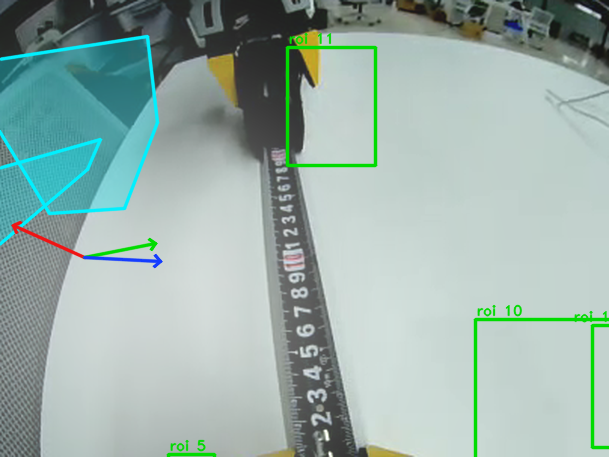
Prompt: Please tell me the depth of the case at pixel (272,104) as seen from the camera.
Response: About 22.4 centimeters.

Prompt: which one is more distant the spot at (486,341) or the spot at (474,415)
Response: The spot at (486,341).

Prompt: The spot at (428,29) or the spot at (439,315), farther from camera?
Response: The spot at (428,29).

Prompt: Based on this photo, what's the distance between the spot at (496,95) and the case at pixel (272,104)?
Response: About 26.6 centimeters.

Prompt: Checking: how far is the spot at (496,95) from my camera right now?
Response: About 30.5 centimeters.

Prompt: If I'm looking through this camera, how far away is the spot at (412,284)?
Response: About 15.7 centimeters.

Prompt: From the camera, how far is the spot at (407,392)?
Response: About 12.0 centimeters.

